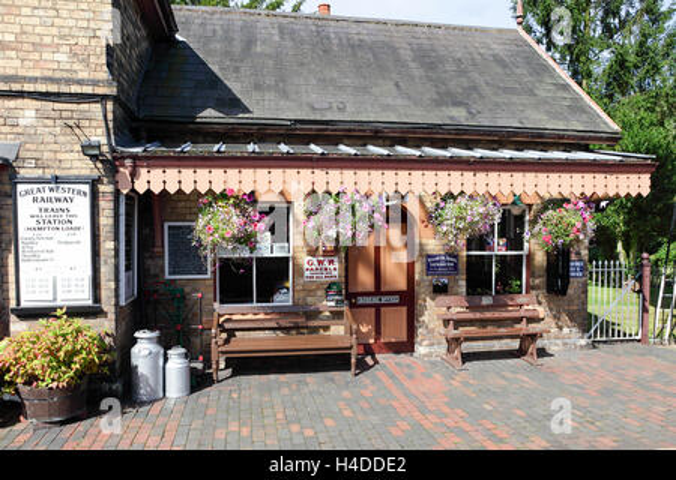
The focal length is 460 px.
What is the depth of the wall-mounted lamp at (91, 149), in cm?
566.8
